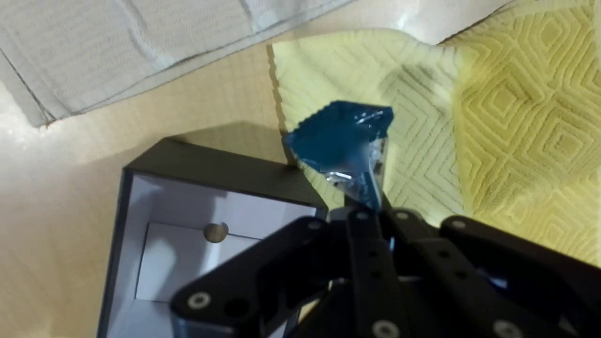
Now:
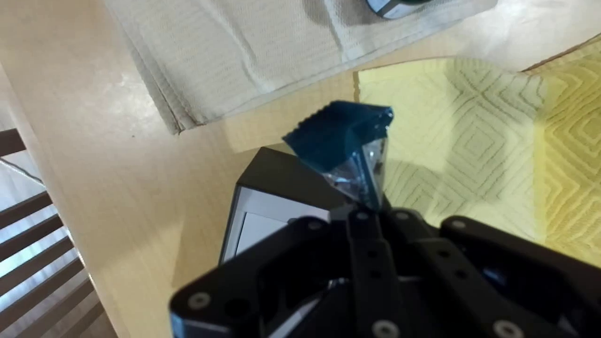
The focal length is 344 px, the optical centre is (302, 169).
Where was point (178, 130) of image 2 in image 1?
[45, 121]
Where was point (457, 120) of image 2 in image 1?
[380, 96]
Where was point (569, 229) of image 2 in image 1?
[492, 203]
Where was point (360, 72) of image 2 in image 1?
[274, 45]
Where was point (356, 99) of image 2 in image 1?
[272, 77]
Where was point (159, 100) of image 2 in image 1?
[13, 80]
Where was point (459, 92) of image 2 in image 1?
[380, 65]
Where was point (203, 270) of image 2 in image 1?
[94, 306]
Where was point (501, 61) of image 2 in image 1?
[415, 35]
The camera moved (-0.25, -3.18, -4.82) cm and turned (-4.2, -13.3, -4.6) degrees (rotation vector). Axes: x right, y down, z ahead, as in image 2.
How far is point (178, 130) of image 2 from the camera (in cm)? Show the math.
Match in image 1: (45, 121)
Lens distortion: small
With the camera's turn undone = (45, 121) rotated by (4.2, 13.3, 4.6) degrees = (155, 87)
Shift in y = 87 - 130 = -43 px
Pixels from centre = 87 - 169 = -82 px
Depth = (focal length · move down - pixels from centre · move ahead) / shift = (344 · (-3.18) - (-82) · (-4.82)) / (-43) = (-1093.92 - 395.24) / (-43) = -1489.16 / (-43) = 34.6 cm
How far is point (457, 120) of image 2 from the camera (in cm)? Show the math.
Match in image 1: (380, 96)
Lens distortion: small
With the camera's turn undone = (380, 96) rotated by (4.2, 13.3, 4.6) degrees = (480, 72)
Shift in y = 72 - 120 = -48 px
Pixels from centre = 72 - 169 = -97 px
Depth = (focal length · move down - pixels from centre · move ahead) / shift = (344 · (-3.18) - (-97) · (-4.82)) / (-48) = (-1093.92 - 467.54) / (-48) = -1561.46 / (-48) = 32.5 cm
